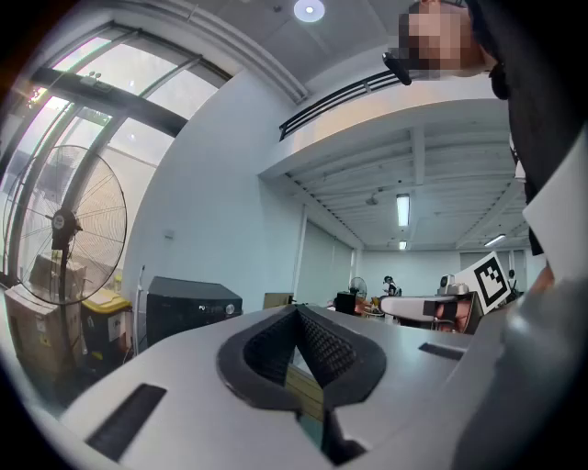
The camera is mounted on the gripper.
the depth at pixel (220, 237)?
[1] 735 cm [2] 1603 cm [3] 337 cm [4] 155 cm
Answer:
4
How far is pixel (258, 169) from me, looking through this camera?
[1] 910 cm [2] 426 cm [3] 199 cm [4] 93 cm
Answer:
3
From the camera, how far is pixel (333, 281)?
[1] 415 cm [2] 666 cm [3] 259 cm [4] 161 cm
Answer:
1
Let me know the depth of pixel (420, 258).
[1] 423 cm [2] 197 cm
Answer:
1
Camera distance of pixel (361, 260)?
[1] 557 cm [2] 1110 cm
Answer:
1
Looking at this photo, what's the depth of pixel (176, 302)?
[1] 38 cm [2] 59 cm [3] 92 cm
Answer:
2
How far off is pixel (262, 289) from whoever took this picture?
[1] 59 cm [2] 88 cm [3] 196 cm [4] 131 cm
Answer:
3
